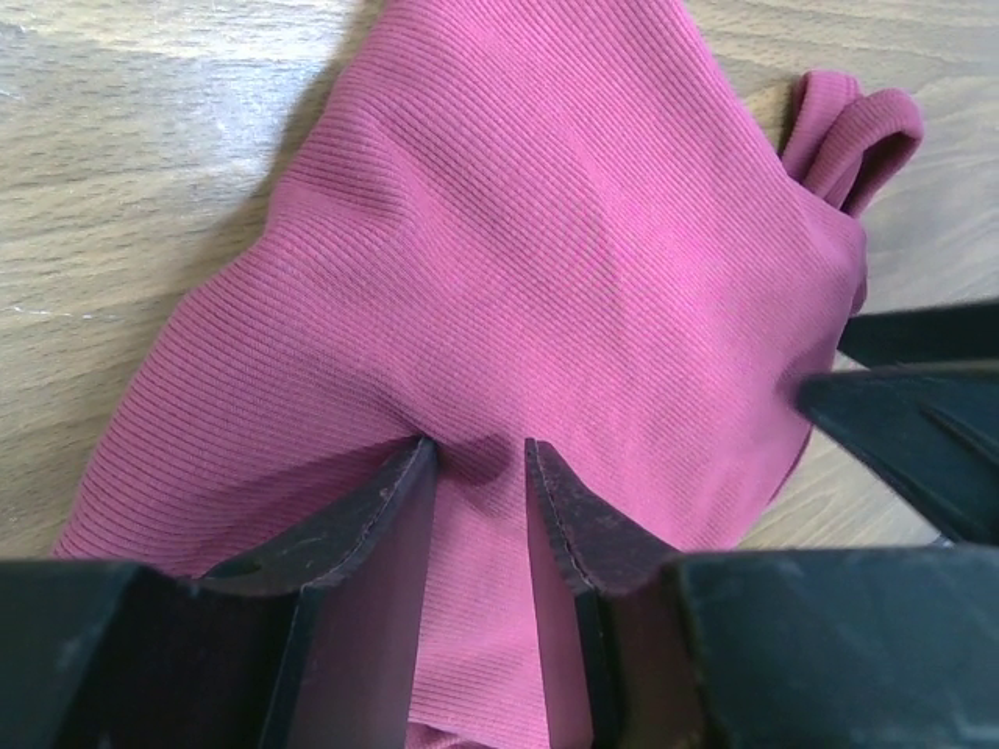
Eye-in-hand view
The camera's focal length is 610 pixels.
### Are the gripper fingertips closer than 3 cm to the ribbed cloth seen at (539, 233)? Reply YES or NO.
NO

